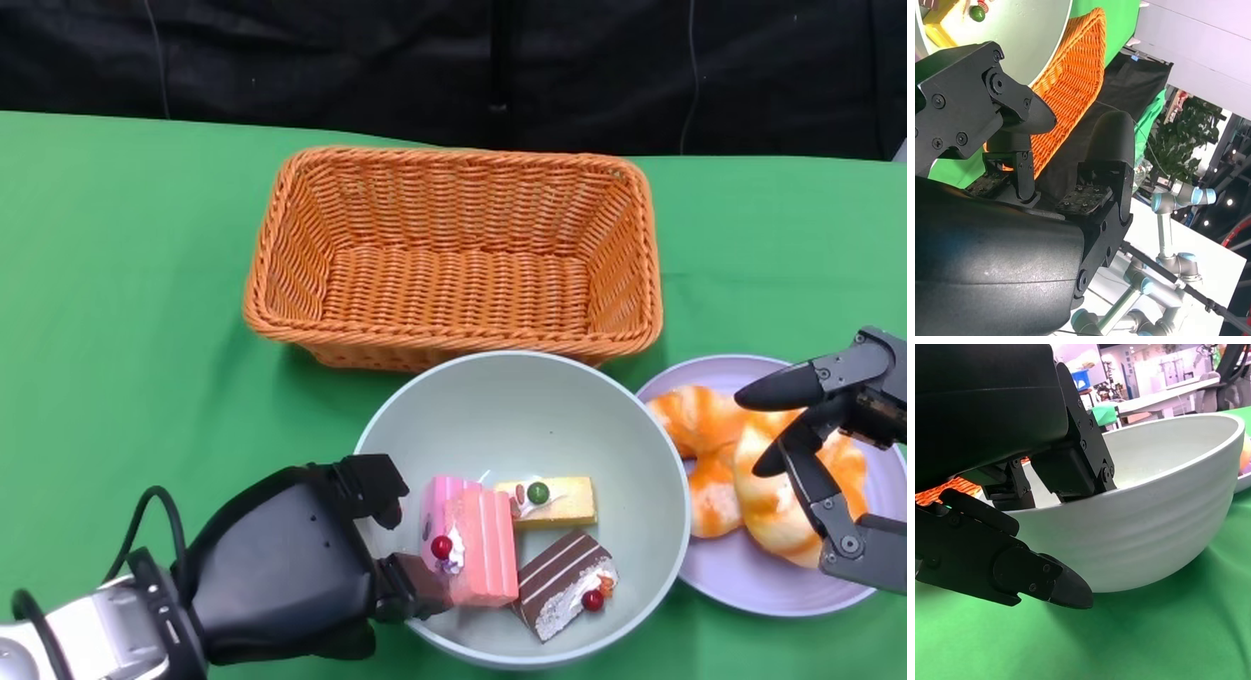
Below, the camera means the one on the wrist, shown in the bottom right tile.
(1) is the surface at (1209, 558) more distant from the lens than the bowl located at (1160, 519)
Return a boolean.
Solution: true
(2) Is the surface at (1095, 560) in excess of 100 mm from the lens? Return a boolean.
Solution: true
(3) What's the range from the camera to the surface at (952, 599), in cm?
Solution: Estimated at 26.8 cm.
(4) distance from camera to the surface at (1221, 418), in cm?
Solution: 19.3 cm from the camera.
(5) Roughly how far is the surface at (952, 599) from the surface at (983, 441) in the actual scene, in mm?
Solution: Straight line: 250 mm.
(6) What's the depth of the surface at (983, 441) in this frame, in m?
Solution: That's 0.067 m.
